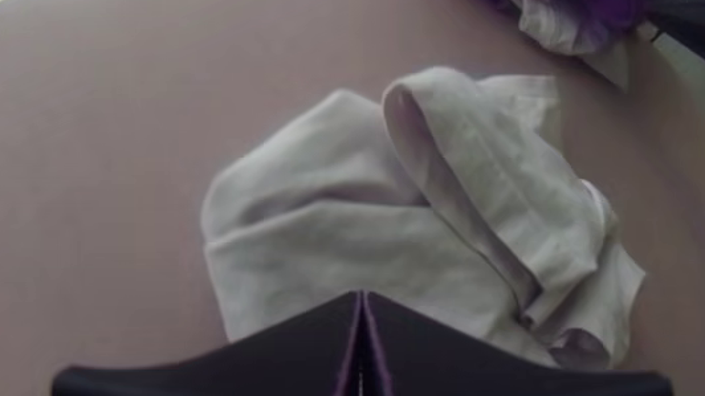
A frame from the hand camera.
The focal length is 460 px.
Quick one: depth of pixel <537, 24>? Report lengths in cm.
Its depth is about 36.4cm.

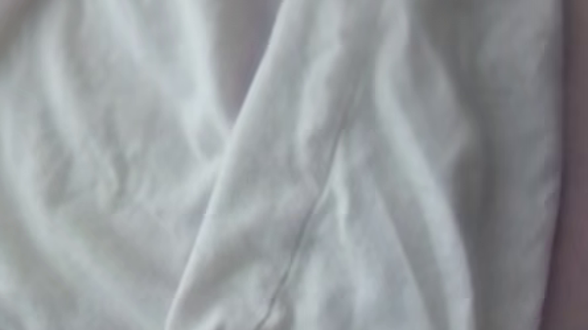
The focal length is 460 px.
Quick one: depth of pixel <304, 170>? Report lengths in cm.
Its depth is about 15.0cm.

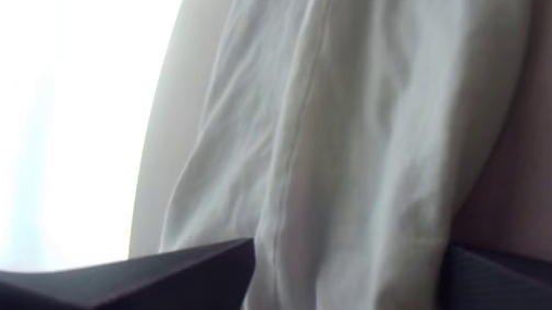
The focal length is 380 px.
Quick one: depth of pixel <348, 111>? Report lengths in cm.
Its depth is about 12.3cm.

